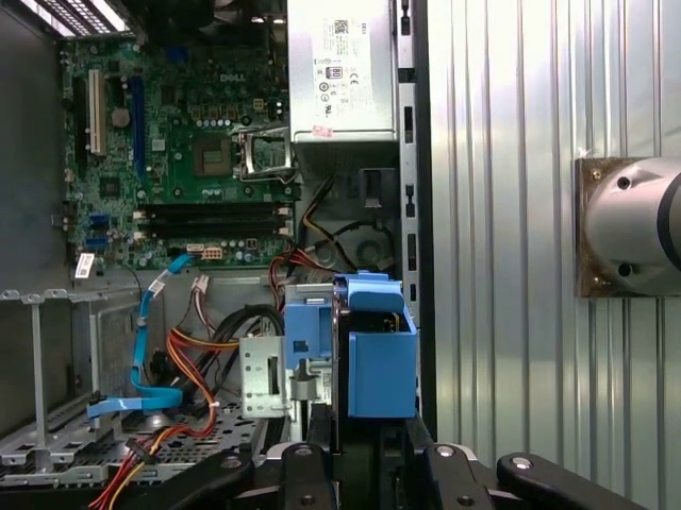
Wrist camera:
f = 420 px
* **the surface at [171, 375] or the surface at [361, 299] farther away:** surface at [171, 375]
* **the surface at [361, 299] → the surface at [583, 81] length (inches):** 19
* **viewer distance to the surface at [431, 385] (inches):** 12
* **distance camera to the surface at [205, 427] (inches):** 14
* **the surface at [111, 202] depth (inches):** 17
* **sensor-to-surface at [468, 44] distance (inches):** 18
